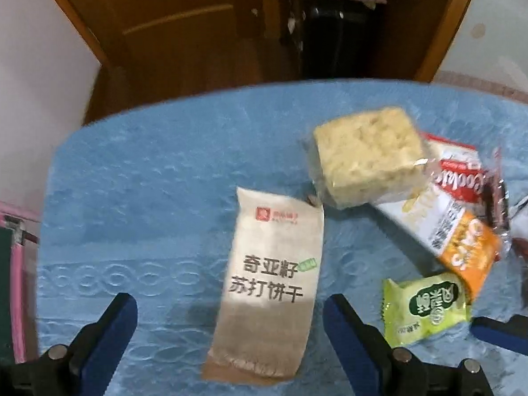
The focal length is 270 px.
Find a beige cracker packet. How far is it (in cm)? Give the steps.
Position in the image: (272, 275)
Endpoints: (224, 282), (315, 300)
Apparent size = sqrt((315 - 224)^2 + (300 - 282)^2) = 93 px
True size ≈ 5.8 cm
Distance from the camera = focal length * true size / apparent size = 270 * 5.8 / 93 = 16.8 cm
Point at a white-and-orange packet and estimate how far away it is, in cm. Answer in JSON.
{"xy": [454, 235], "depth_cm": 13.0}
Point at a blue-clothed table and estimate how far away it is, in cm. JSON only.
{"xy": [157, 191], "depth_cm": 20.8}
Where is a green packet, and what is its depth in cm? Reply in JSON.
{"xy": [426, 309], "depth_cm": 13.8}
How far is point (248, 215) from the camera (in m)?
0.179
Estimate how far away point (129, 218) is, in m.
0.207
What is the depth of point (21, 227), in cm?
40.6
